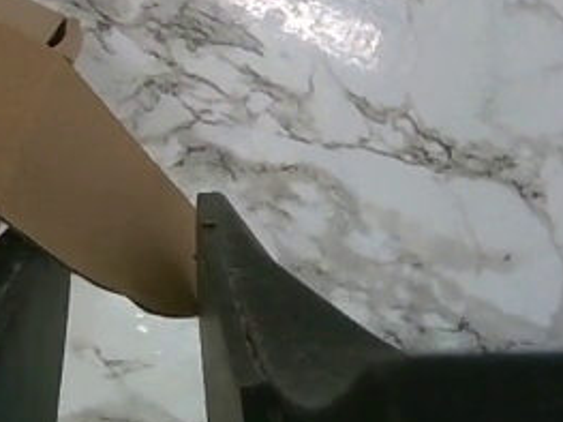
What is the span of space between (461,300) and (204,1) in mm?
175

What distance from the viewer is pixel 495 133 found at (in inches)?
14.93

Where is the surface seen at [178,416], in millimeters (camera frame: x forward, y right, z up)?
(375, -45, -88)

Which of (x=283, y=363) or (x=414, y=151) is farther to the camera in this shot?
(x=414, y=151)

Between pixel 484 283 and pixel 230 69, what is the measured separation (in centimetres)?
15.0

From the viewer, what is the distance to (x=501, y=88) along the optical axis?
1.231ft

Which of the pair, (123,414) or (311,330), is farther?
(123,414)

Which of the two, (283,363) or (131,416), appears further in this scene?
(131,416)

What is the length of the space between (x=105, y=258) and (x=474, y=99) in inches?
10.82

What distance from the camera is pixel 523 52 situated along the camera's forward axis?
14.71 inches

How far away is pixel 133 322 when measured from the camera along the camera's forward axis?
0.360 m

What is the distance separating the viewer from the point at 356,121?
1.191ft

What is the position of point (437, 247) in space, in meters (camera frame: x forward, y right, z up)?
(0.385, 0.067, -0.015)

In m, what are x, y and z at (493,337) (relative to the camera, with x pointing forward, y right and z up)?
(0.402, 0.093, -0.055)

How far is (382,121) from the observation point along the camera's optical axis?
1.200 feet

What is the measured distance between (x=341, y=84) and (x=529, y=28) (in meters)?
0.087

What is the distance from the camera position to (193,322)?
0.367 metres

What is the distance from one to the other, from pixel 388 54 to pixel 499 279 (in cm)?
11.4

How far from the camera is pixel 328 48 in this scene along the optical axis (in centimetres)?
35.3

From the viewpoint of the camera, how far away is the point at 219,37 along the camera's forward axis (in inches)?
13.41

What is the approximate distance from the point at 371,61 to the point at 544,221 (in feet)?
0.357
